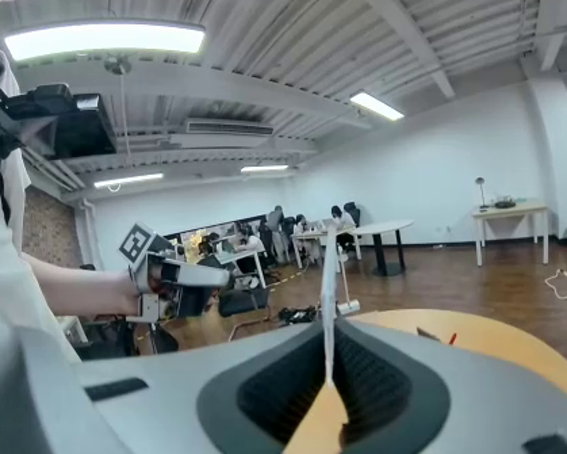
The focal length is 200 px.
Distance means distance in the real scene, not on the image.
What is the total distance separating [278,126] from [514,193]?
14.707 feet

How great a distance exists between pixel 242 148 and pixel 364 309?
354.9 cm

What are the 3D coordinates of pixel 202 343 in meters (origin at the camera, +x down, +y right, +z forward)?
(1.416, -1.042, 2.353)

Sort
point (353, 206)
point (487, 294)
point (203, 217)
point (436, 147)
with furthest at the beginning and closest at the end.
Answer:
point (203, 217)
point (353, 206)
point (436, 147)
point (487, 294)

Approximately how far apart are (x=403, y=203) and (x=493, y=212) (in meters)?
1.884

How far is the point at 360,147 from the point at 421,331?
173.14 inches

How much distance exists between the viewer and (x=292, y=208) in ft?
21.199

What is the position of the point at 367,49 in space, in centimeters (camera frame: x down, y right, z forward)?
(-211.7, 88.4, 177.6)

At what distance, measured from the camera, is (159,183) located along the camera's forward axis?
4.300 metres

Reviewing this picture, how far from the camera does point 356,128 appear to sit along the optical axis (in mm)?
4028

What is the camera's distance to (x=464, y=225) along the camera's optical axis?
267.6cm

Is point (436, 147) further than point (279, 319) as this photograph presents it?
Yes

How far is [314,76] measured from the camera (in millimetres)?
2339

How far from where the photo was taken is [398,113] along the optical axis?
7.800ft

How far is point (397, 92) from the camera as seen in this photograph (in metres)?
2.794

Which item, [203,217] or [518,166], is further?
[203,217]

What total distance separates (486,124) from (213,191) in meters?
6.152

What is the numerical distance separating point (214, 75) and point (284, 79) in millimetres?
926

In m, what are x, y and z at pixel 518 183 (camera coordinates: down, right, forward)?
(-0.646, 3.564, 1.789)

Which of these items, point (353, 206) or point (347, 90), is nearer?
point (347, 90)

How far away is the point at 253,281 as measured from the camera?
3.745 m

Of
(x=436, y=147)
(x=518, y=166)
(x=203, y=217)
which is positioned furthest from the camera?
(x=203, y=217)

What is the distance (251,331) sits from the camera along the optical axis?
2.391 m
